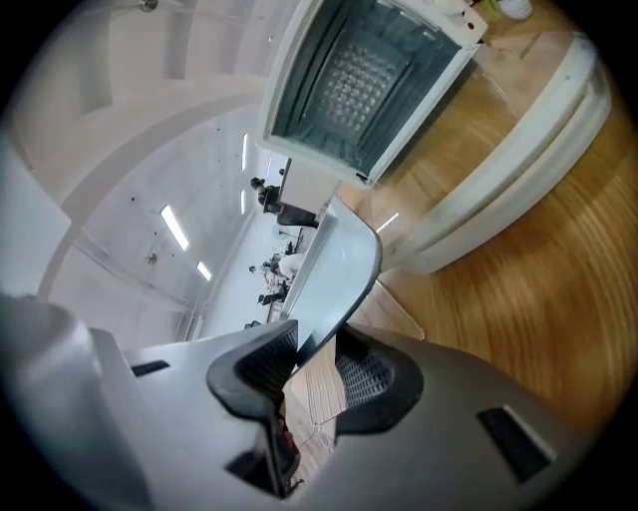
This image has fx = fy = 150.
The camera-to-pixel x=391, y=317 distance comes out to 170 millimetres.
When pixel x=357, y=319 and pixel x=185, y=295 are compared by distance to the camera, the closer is pixel x=357, y=319.
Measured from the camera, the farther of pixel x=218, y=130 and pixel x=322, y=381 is pixel x=218, y=130.
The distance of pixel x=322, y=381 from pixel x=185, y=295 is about 5174 millimetres.
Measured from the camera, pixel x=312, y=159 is 266 millimetres away.
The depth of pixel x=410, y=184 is 207 millimetres.
